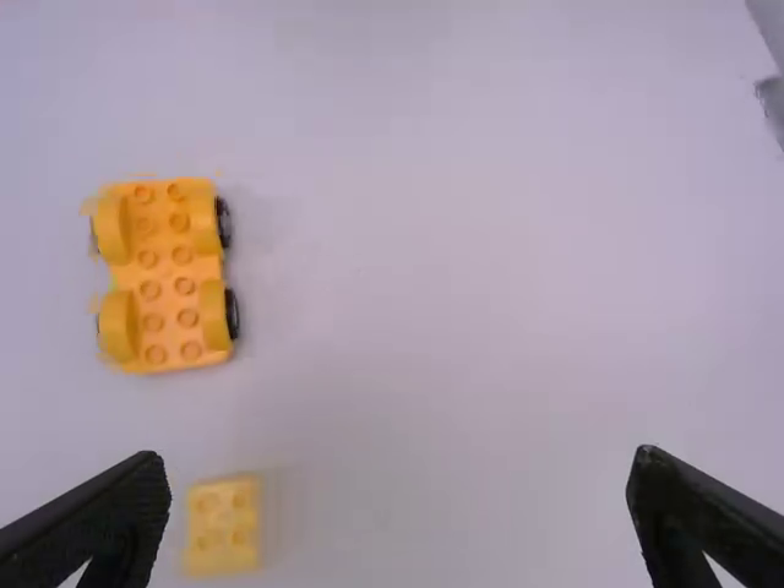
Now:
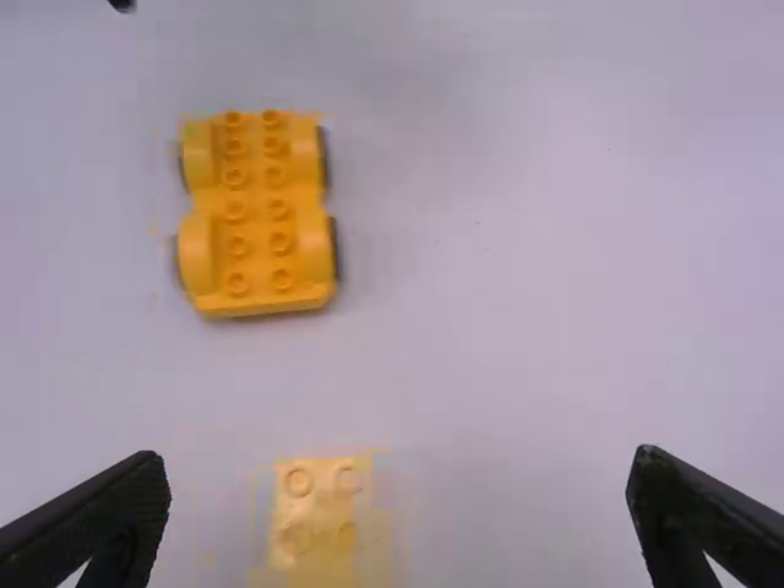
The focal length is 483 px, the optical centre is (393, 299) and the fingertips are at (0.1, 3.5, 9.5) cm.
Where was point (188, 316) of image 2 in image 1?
[110, 374]
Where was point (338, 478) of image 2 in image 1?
[236, 498]
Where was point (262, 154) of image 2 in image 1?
[168, 231]
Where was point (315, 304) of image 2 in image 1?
[218, 362]
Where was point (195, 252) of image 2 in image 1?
[115, 330]
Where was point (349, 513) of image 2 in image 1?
[247, 523]
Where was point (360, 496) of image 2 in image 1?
[252, 510]
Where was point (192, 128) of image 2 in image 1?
[104, 203]
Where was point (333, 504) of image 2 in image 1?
[235, 517]
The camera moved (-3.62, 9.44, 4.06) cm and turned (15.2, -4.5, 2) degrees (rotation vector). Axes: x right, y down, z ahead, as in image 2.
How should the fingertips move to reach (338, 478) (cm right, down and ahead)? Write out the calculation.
Same point in image 1: (236, 498)
Lens distortion: small
Without the rotation = (236, 498) rotated by (-15.2, 4.5, -2) degrees = (265, 669)
Disparity in y = 669 − 478 = 191 px
Pixels from centre = 669 − 299 = 370 px
Depth = (focal length × move down − pixels from centre × move ahead) / disparity = (483 × 9.44 − 370 × 4.06) / 191 = (4559.52 − 1502.2) / 191 = 3057.32 / 191 = 16.0 cm
Right of the camera = (x − centre x) × depth / focal length = (338 − 393) × 16.0 / 483 = -1.8 cm
Down from the camera = (y − centre y) × depth / focal length = (478 − 299) × 16.0 / 483 = 5.9 cm
Offset = (right, down, depth) − fingertips = (-1.8, 5.9, 16.0) − (0.1, 3.5, 9.5) = (-1.9, 2.4, 6.5) cm
Between the fingers? no
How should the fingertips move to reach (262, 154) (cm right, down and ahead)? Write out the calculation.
Same point in image 1: (168, 231)
Lens distortion: small
Without the rotation = (168, 231) rotated by (-15.2, 4.5, -2) degrees = (213, 367)
Disparity in y = 367 − 154 = 213 px
Pixels from centre = 367 − 299 = 68 px
Depth = (focal length × move down − pixels from centre × move ahead) / disparity = (483 × 9.44 − 68 × 4.06) / 213 = (4559.52 − 276.08) / 213 = 4283.44 / 213 = 20.1 cm
Right of the camera = (x − centre x) × depth / focal length = (262 − 393) × 20.1 / 483 = -5.5 cm
Down from the camera = (y − centre y) × depth / focal length = (154 − 299) × 20.1 / 483 = -6.0 cm
Offset = (right, down, depth) − fingertips = (-5.5, -6.0, 20.1) − (0.1, 3.5, 9.5) = (-5.6, -9.5, 10.6) cm
Between the fingers? no
